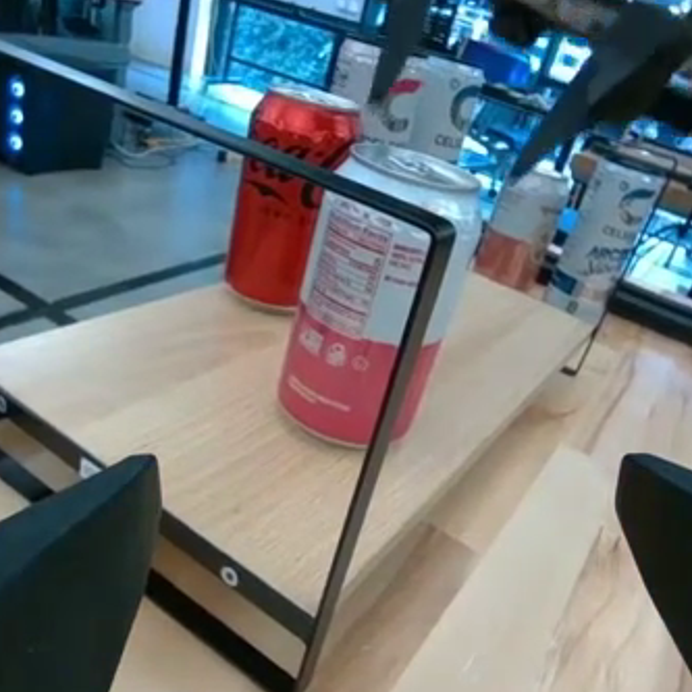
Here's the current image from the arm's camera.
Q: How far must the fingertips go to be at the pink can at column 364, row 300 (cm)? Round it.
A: 18 cm.
